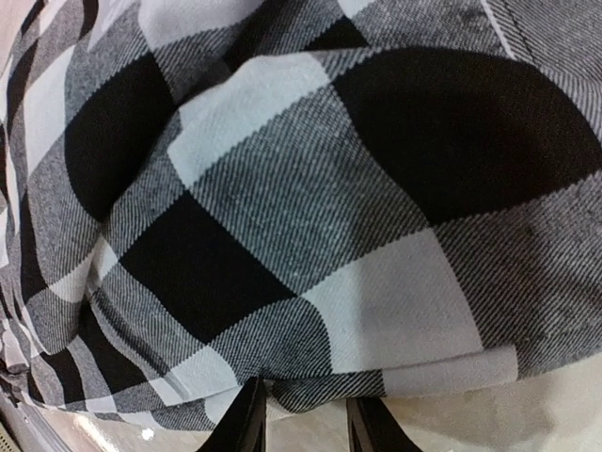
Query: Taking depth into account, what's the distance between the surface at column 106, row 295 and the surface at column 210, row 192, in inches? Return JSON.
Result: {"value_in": 2.4}
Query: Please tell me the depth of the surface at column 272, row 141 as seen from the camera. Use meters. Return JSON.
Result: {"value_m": 0.061}
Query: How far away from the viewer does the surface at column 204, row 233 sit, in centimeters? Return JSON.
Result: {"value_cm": 7.5}
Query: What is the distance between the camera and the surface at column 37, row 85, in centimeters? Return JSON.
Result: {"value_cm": 8.2}
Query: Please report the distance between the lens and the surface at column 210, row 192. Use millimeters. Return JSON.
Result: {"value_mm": 68}
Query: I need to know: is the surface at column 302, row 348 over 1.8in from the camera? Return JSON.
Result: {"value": true}
